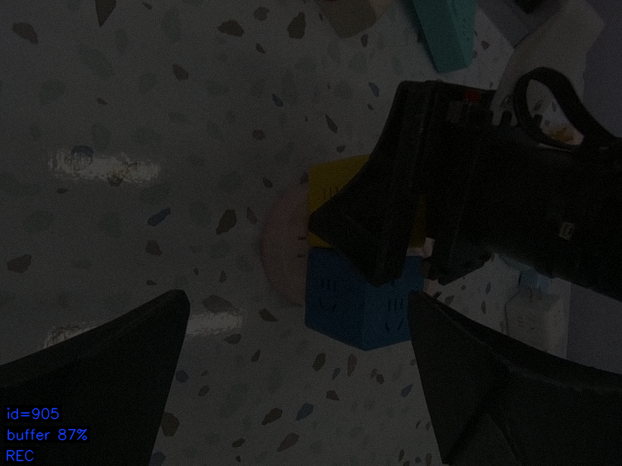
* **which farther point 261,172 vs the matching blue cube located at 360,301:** point 261,172
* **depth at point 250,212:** 0.276m
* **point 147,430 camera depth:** 0.112m
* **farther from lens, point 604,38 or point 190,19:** point 604,38
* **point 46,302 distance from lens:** 0.203m
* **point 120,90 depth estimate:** 0.220m
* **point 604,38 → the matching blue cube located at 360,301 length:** 0.769m
